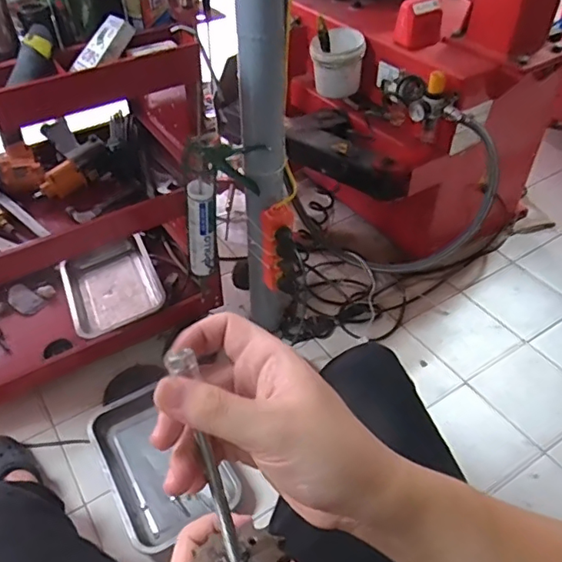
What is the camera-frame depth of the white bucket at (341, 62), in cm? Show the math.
Edges: (337, 27), (337, 99)
Real span across the view ≈ 17.3 cm
Span in the image = 99 - 27 = 72 px
Focal length ≈ 540 px
Distance from the camera = focal length · real span / span in the image = 540 · 17.3 / 72 = 129.8 cm
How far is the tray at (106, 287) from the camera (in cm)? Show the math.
Edges: (68, 305), (156, 272)
Real span across the view ≈ 23.0 cm
Span in the image = √((156 - 68)² + (305 - 272)²) = 94 px
Distance from the camera = focal length · real span / span in the image = 540 · 23.0 / 94 = 132.1 cm
